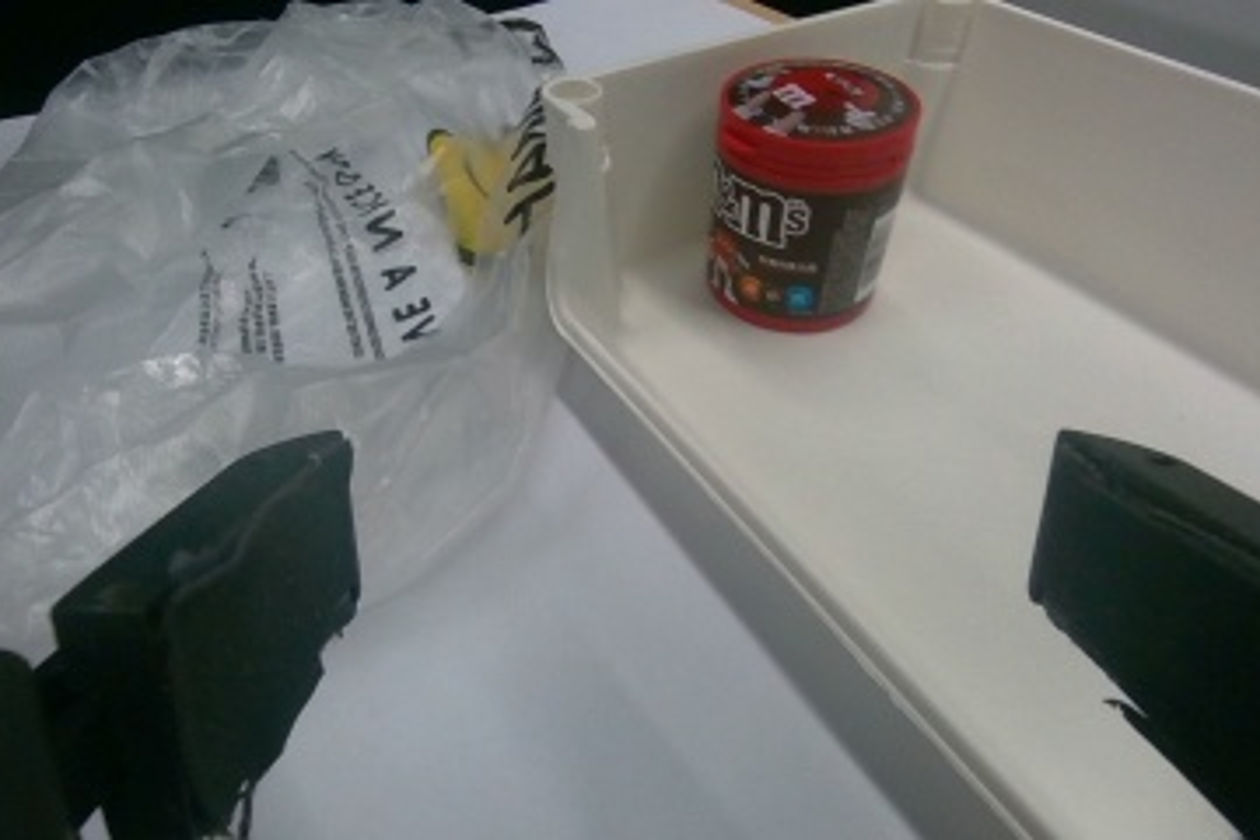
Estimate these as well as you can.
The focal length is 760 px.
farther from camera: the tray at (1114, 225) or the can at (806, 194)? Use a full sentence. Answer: Of the tray at (1114, 225) and the can at (806, 194), the more remote from the camera is the tray.
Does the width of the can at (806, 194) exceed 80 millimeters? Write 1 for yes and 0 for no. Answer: 0
